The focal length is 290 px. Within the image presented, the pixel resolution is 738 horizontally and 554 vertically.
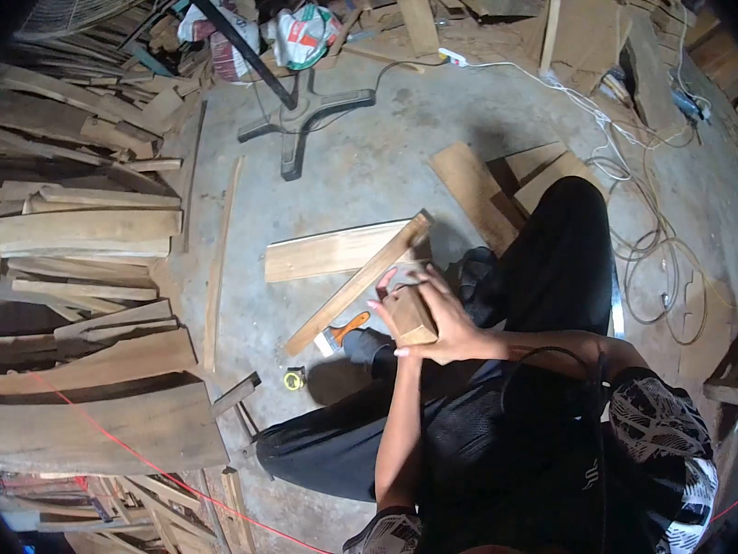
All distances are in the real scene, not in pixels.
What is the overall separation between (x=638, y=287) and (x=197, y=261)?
1.62m

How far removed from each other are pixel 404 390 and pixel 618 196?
924 mm

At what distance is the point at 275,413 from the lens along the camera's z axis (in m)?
0.84

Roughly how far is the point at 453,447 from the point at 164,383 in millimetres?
1055

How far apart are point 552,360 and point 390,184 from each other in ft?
2.32

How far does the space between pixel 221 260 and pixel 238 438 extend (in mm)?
698

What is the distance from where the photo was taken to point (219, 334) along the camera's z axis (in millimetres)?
947

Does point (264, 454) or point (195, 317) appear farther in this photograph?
point (195, 317)

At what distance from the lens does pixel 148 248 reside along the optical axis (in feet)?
3.16

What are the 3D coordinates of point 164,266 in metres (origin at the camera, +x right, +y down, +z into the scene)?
(-0.971, -0.055, 1.097)

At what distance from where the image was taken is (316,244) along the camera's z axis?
2.854 ft

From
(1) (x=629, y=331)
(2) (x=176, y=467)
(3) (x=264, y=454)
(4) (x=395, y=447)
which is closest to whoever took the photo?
(4) (x=395, y=447)

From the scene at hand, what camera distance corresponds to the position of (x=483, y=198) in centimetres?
75.6

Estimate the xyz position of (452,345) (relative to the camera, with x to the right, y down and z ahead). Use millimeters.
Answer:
(116, 96, 377)

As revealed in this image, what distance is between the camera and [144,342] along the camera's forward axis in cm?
81.5

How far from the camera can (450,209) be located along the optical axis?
0.81 m

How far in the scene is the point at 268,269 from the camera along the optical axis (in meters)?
0.89

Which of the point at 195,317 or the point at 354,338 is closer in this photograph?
the point at 354,338

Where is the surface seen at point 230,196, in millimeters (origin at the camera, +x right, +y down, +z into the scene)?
(-560, -327, 1026)

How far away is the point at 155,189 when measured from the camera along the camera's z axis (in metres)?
1.03

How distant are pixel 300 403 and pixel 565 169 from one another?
3.616ft

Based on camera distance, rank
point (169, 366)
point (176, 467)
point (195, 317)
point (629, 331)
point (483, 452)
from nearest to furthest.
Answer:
1. point (483, 452)
2. point (629, 331)
3. point (176, 467)
4. point (169, 366)
5. point (195, 317)

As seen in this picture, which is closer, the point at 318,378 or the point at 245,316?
the point at 318,378
